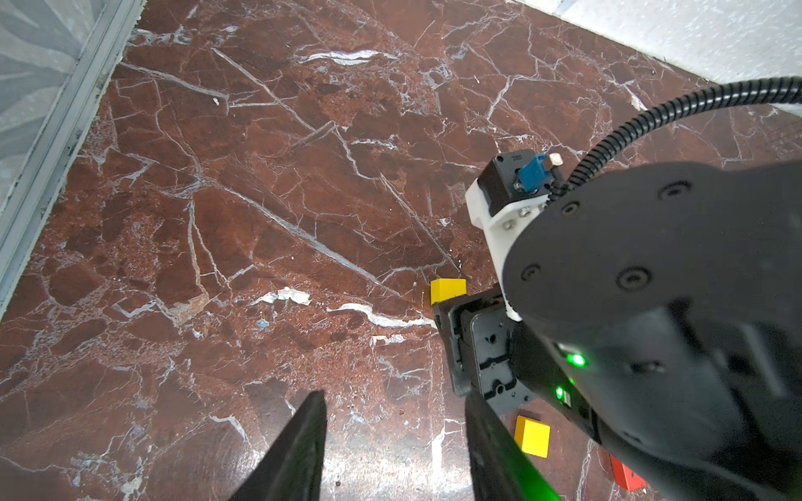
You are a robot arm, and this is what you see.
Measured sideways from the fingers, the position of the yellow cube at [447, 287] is five centimetres to the right.
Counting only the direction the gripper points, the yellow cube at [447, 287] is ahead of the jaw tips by eighteen centimetres.
